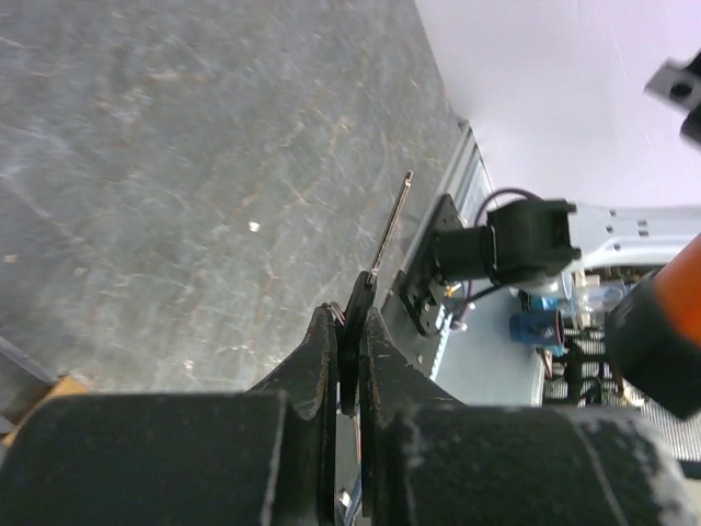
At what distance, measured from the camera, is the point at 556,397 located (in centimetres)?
380.3

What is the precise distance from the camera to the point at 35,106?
18.6 cm

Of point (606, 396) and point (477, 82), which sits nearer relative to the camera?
point (477, 82)

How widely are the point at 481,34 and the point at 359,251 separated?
418mm

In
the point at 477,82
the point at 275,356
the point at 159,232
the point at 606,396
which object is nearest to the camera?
the point at 159,232

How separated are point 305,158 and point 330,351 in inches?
10.24

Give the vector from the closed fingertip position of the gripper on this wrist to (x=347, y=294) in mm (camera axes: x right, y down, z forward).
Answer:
(-6, 7, 216)

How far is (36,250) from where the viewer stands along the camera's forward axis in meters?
0.180

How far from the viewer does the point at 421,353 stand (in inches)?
17.93

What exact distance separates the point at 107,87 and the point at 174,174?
5.2 centimetres

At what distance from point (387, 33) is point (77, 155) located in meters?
0.400

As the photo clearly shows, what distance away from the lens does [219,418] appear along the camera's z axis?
0.033 m

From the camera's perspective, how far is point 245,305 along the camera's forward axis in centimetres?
27.1

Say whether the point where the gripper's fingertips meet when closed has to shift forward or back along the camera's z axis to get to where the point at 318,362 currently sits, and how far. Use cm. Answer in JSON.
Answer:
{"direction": "back", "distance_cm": 5.4}

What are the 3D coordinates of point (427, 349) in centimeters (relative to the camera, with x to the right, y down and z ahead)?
(7.8, 9.3, 47.3)

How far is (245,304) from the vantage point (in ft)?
0.890

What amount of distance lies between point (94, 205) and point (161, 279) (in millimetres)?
48

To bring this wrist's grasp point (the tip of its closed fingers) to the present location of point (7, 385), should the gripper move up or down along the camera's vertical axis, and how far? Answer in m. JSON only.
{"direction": "down", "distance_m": 0.029}

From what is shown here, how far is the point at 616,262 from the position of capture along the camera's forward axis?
0.418 meters

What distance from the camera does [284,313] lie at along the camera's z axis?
0.299m

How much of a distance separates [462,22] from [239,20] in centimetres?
41.9

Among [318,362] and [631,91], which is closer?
[318,362]

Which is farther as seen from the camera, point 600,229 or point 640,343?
point 600,229

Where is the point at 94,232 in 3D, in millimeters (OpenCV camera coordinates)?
(-123, -15, 200)

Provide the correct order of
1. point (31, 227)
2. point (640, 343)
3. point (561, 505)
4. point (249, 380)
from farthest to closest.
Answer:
point (249, 380), point (31, 227), point (640, 343), point (561, 505)

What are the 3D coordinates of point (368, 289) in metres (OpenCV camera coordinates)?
(0.003, 0.007, 0.125)

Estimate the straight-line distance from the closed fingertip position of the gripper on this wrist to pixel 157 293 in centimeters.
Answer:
12.6
